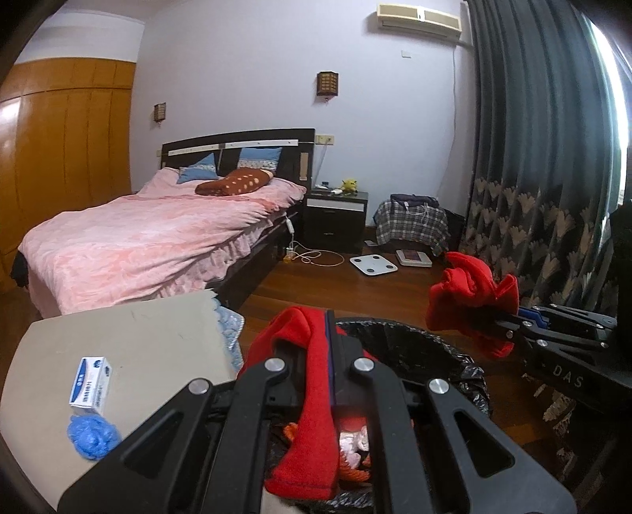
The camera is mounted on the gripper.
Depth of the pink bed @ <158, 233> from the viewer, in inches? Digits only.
31.5
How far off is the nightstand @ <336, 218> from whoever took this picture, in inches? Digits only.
74.7
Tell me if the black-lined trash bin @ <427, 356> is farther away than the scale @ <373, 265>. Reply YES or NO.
NO
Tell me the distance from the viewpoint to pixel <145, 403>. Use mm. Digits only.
231
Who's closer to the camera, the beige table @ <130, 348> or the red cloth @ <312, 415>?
red cloth
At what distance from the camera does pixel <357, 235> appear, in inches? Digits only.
75.9
